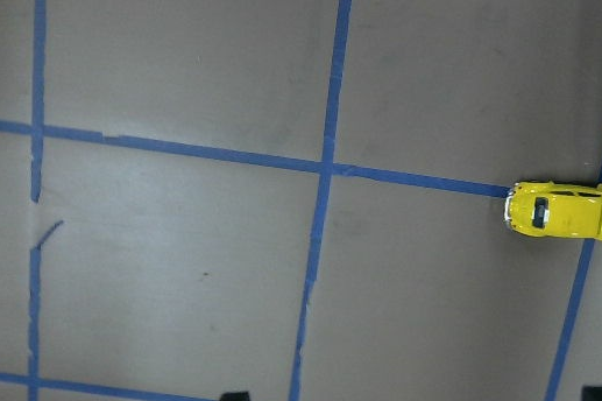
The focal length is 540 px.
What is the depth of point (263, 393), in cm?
51.1
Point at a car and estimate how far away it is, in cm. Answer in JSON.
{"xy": [539, 208], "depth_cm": 44.1}
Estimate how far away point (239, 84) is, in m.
0.448
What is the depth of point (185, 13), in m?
0.436
